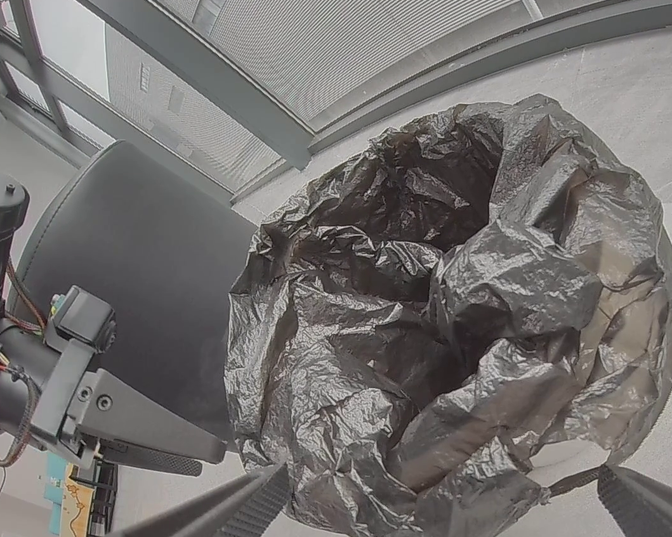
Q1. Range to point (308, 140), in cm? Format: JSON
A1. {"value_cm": 145.5}

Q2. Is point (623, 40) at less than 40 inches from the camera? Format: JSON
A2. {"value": true}

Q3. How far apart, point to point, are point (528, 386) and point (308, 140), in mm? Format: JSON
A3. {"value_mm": 1522}

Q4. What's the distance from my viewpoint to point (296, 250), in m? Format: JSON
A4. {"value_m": 0.242}

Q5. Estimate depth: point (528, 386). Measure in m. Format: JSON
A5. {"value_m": 0.065}

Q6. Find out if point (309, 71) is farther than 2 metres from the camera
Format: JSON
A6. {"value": false}

